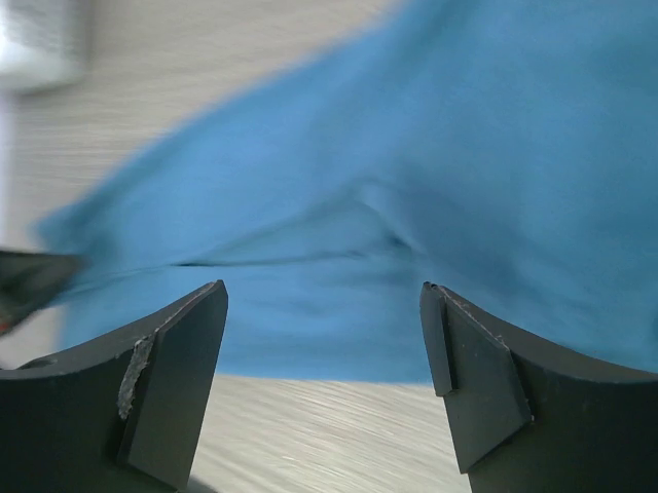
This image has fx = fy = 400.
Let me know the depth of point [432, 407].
0.264m, roughly.

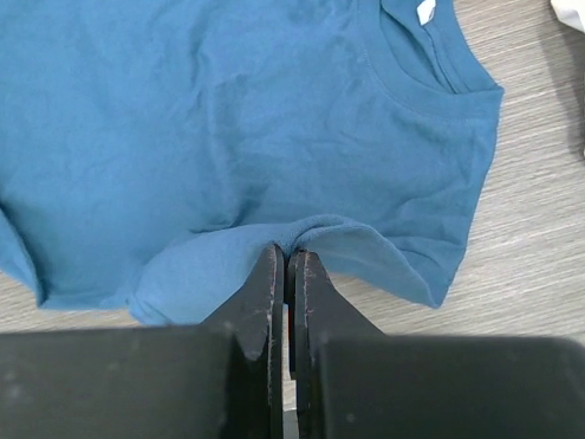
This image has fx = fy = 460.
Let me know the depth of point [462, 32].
0.349m, roughly.

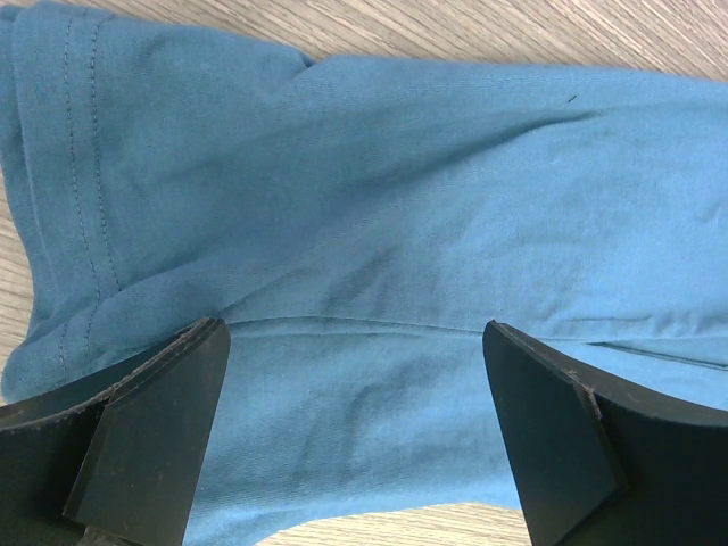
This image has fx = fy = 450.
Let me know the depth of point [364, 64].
0.161m, roughly.

